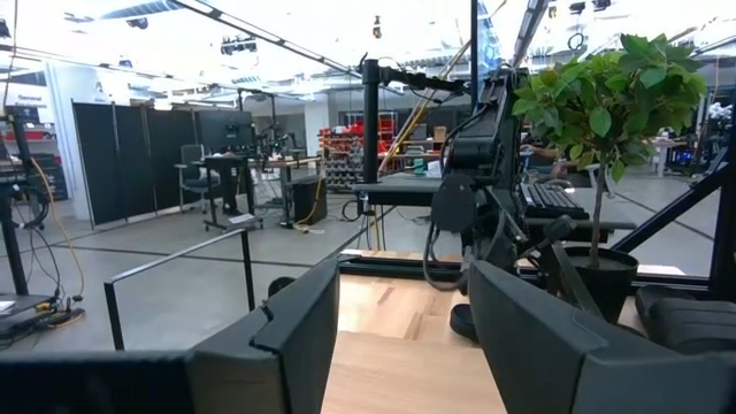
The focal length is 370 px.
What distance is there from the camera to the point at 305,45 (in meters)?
4.66

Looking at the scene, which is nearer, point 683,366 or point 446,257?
point 683,366

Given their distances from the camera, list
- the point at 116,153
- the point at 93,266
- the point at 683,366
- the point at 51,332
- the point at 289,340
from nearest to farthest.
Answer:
1. the point at 683,366
2. the point at 289,340
3. the point at 51,332
4. the point at 93,266
5. the point at 116,153

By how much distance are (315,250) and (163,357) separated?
315.6 centimetres

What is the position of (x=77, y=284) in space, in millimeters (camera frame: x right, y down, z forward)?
(-2183, 552, 2736)

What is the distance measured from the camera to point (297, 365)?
0.216 feet

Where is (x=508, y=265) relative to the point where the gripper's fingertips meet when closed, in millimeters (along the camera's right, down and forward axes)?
(178, 56, 398)

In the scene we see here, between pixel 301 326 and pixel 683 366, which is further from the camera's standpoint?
pixel 301 326

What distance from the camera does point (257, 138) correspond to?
458.3 centimetres

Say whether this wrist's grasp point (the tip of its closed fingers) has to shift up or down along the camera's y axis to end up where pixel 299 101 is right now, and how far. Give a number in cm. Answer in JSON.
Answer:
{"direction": "up", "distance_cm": 147.7}

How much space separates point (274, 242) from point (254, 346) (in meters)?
3.47

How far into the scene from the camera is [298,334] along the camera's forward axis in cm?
6.6

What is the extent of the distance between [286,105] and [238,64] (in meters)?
0.77

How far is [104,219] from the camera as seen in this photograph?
4.12 m

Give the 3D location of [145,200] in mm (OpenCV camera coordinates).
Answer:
(-2688, -116, 4399)

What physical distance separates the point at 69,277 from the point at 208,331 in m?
1.66

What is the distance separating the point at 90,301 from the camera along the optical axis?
2.51 m

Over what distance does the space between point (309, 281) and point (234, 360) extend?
0.05m

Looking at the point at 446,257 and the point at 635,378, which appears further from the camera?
the point at 446,257

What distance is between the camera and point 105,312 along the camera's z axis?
235.7 cm

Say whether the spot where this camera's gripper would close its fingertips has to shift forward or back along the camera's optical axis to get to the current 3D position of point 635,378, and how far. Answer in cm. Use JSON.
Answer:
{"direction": "back", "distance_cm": 6.2}

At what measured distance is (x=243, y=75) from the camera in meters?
4.83

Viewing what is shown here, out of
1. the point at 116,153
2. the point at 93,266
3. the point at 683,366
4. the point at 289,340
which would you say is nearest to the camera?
the point at 683,366

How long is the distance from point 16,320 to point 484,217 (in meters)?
2.94

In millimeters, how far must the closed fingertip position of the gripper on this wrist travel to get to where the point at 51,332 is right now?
2892

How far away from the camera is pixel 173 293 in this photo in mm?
2559

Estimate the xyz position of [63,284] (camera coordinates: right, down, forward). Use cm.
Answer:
(-228.7, 55.2, 273.8)
